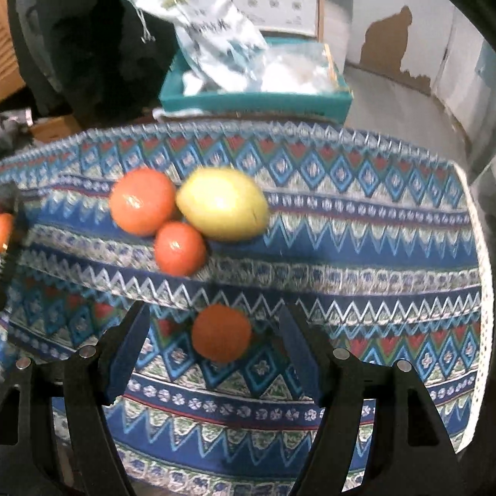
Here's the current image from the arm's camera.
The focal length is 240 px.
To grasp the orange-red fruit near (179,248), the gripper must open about 4.5 centimetres.
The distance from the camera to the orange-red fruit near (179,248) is 19.2 centimetres.
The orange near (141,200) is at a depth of 19.8 centimetres.
